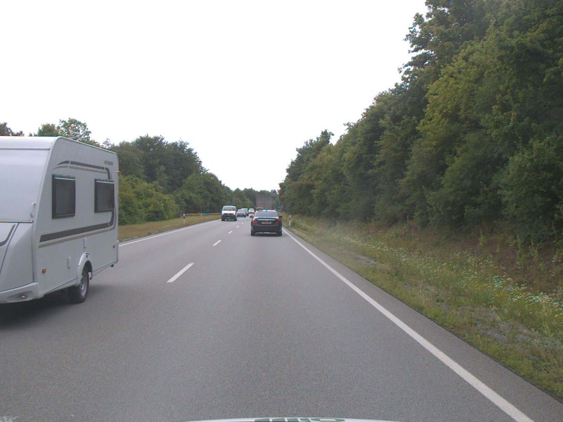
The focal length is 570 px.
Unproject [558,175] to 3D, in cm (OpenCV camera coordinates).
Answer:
(701, -86, 1451)

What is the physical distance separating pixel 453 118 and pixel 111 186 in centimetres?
1610

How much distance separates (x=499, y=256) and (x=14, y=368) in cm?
1379

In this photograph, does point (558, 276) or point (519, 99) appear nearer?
point (558, 276)

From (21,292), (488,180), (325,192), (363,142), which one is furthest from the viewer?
(325,192)

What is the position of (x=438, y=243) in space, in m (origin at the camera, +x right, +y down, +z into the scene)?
(5.91, 1.19, 21.56)

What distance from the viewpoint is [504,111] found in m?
17.4

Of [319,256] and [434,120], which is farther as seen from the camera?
[434,120]

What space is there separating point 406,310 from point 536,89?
10965 mm

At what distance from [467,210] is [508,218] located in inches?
61.7

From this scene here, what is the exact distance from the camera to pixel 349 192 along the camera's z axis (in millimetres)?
44858

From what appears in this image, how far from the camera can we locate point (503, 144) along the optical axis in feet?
57.7

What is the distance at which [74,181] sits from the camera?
877cm

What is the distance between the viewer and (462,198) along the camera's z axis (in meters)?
19.4

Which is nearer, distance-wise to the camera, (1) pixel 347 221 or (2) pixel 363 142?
(2) pixel 363 142

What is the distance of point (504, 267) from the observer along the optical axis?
1503 centimetres

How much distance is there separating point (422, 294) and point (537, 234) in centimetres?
641

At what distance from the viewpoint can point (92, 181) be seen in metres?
9.51

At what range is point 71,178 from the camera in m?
8.94

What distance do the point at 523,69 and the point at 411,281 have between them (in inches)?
284

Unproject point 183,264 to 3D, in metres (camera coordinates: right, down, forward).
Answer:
(-2.70, 1.41, 15.50)

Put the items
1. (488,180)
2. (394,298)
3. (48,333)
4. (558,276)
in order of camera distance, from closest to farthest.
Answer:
(48,333), (394,298), (558,276), (488,180)

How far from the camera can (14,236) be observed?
841cm
